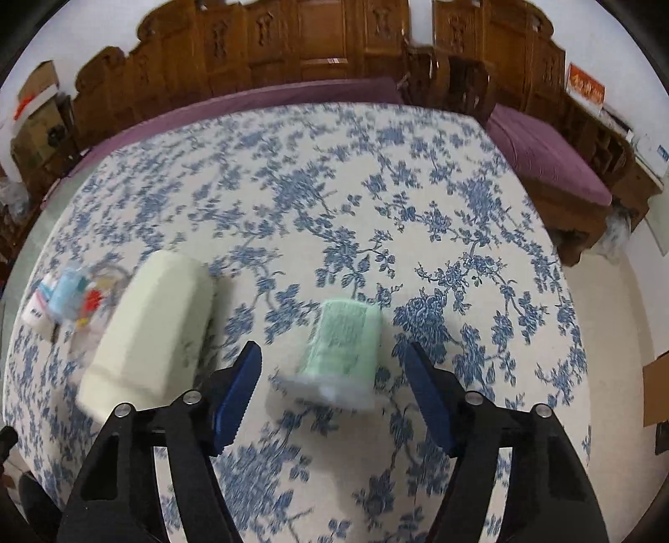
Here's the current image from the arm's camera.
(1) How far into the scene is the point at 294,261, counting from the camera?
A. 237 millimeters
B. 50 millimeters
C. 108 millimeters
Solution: A.
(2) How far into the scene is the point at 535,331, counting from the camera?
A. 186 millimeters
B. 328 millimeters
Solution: A.
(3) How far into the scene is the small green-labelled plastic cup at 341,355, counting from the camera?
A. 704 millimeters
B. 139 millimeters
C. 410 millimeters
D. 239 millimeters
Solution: B.
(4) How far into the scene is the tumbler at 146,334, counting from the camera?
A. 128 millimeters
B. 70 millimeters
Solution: A.
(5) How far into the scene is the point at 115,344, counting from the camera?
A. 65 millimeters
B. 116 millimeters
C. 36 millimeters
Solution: B.
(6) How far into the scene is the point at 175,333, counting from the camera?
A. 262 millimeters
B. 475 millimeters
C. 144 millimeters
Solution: C.
